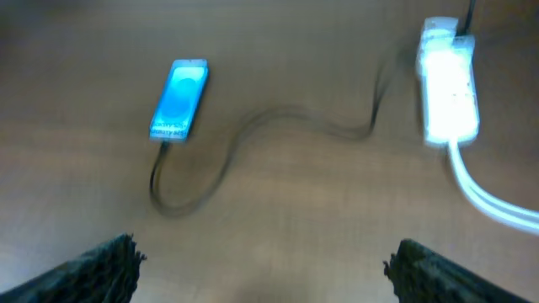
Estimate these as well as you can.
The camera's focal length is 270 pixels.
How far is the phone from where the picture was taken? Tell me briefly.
481 millimeters from the camera.
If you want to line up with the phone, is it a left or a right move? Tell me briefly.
Looks like left.
